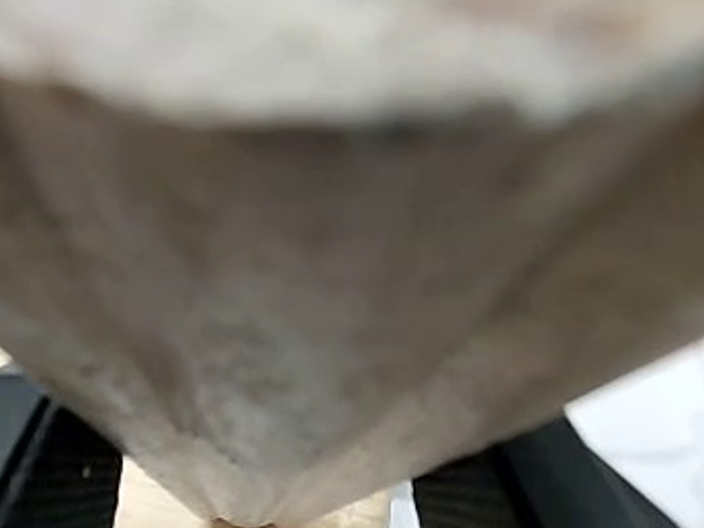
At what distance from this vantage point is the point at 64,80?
0.103 feet

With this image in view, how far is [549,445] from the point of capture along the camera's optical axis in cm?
6.8

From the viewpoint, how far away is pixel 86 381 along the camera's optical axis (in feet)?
0.18

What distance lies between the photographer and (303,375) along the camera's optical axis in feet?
0.18

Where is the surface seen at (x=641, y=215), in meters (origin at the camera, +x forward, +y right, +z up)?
(0.041, 0.017, 0.003)

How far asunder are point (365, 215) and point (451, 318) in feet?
0.04

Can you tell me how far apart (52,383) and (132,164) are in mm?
33

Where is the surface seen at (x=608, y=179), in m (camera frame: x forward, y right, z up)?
(0.039, 0.014, 0.005)

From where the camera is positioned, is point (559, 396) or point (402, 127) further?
point (559, 396)

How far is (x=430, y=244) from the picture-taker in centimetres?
4.2

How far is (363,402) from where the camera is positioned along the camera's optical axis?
0.06 metres

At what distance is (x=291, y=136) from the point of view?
0.03 meters

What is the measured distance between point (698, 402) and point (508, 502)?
254 mm

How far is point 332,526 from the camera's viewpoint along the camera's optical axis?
197mm

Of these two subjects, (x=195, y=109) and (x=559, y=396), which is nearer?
(x=195, y=109)

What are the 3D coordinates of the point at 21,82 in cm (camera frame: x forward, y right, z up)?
(3.1, -1.8, 1.0)

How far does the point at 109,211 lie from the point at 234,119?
0.038ft

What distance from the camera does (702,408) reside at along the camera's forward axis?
0.28 m

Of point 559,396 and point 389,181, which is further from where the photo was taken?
point 559,396
